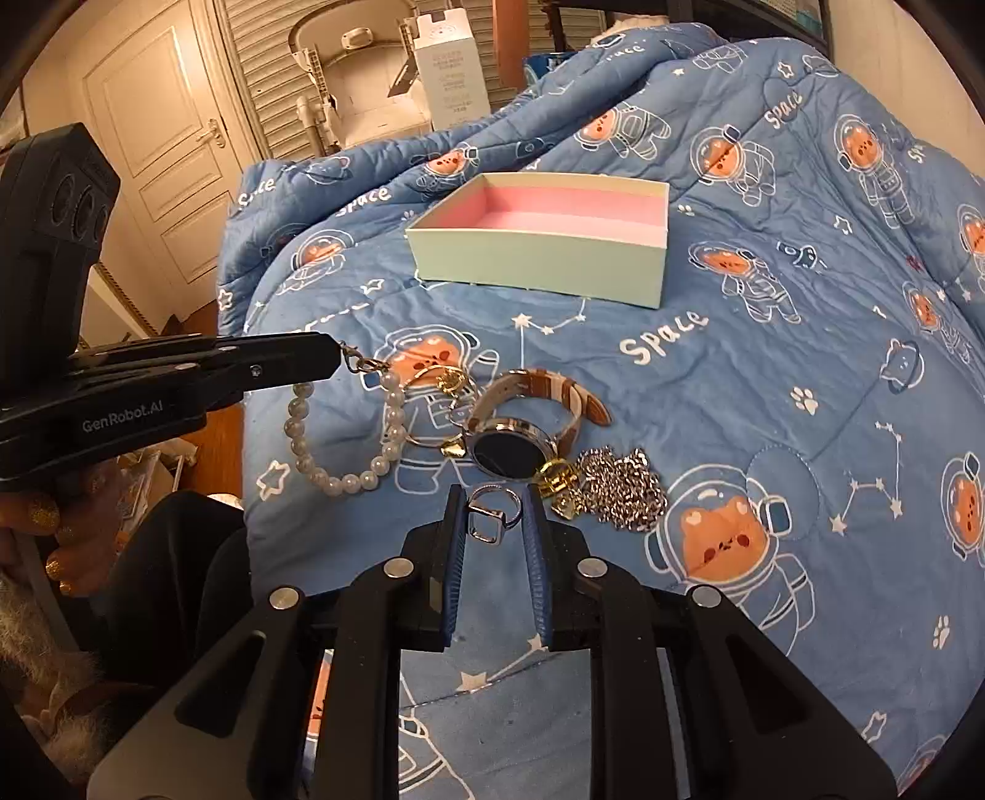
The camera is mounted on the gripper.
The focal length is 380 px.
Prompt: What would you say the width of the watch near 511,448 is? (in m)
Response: 0.067 m.

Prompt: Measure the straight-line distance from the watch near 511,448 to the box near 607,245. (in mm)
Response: 148 mm.

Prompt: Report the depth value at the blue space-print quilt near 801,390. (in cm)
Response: 18.0 cm.

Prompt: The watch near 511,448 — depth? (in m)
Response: 0.171 m.

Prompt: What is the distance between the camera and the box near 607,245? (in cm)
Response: 22.3 cm.

